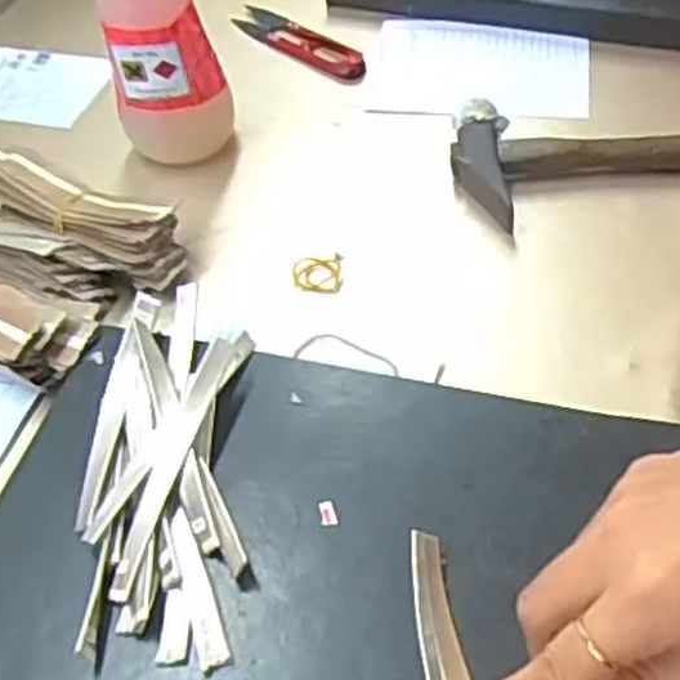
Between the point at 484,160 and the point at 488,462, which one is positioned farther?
the point at 484,160

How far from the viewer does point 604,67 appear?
0.604m

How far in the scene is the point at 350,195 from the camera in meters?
0.549

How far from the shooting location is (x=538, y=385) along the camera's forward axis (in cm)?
45.2

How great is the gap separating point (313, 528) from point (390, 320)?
13.2cm

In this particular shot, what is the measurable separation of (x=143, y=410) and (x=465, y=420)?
142 millimetres

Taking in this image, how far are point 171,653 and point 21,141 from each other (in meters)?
0.386

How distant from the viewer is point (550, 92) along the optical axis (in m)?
0.657

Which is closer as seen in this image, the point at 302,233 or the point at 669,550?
the point at 669,550

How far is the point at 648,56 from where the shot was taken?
1.992 ft

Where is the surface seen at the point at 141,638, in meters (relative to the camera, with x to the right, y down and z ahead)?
(-0.076, 0.116, 0.370)

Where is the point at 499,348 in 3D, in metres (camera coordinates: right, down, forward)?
(0.081, 0.004, 0.468)

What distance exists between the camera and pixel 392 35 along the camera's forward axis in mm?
666

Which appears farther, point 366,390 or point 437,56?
point 437,56

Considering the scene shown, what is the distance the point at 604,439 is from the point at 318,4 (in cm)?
41.6

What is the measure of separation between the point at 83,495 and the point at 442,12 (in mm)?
419

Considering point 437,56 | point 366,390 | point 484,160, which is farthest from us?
point 437,56

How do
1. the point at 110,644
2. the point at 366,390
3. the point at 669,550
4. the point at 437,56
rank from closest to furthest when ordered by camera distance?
the point at 669,550, the point at 110,644, the point at 366,390, the point at 437,56

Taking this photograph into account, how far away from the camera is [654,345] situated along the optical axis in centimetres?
46.0

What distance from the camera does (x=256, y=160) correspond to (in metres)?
0.583

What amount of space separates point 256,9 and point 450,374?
13.77 inches

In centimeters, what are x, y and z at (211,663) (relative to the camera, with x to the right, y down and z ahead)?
(-4.8, 12.3, 35.7)

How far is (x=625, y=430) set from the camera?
39.8cm
